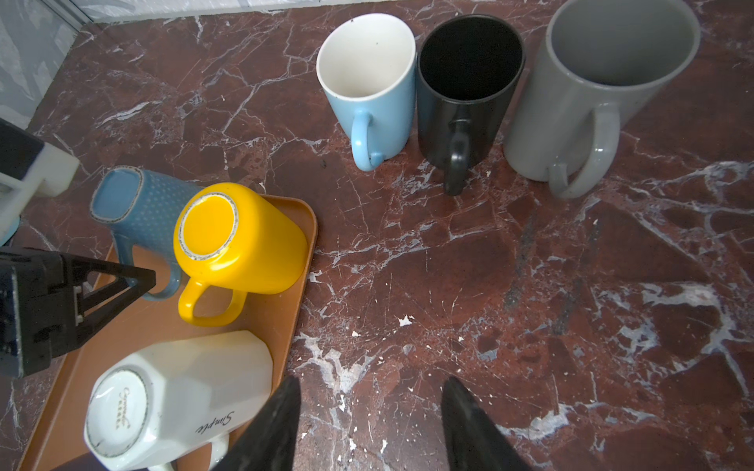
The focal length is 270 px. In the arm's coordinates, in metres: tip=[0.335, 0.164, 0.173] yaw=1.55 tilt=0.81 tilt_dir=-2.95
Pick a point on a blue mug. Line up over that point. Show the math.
Blue mug: at (140, 200)
Going straight down, the gripper lands at: (403, 353)
Gap right in the image ~ -0.206 m
Gap up in the image ~ 0.119 m
Image right, in the arm's axes = (cos(yaw), sin(yaw)) = (cos(1.55), sin(1.55)) = (0.021, 1.000)
Image up, in the arm's axes = (-sin(yaw), cos(yaw)) = (-1.000, 0.021)
Move = gap right * image right + gap up * image up = -0.206 * (0.021, 1.000) + 0.119 * (-1.000, 0.021) = (-0.123, -0.204) m
Target = tip + move = (0.335, 0.164) + (-0.123, -0.204) = (0.212, -0.040) m
Length of the move = sqrt((-0.123)**2 + (-0.204)**2) = 0.238 m
Lined up to begin with (within 0.02 m)? 0.238 >= 0.02, so no
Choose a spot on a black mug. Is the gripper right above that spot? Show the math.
Black mug: at (469, 59)
Going straight down, the gripper lands at: (403, 353)
Gap right in the image ~ 0.079 m
Gap up in the image ~ 0.238 m
Image right, in the arm's axes = (cos(yaw), sin(yaw)) = (cos(1.55), sin(1.55)) = (0.021, 1.000)
Image up, in the arm's axes = (-sin(yaw), cos(yaw)) = (-1.000, 0.021)
Move = gap right * image right + gap up * image up = 0.079 * (0.021, 1.000) + 0.238 * (-1.000, 0.021) = (-0.236, 0.084) m
Target = tip + move = (0.335, 0.164) + (-0.236, 0.084) = (0.099, 0.248) m
Length of the move = sqrt((-0.236)**2 + 0.084**2) = 0.251 m
Lined up (within 0.02 m)? 0.251 >= 0.02, so no
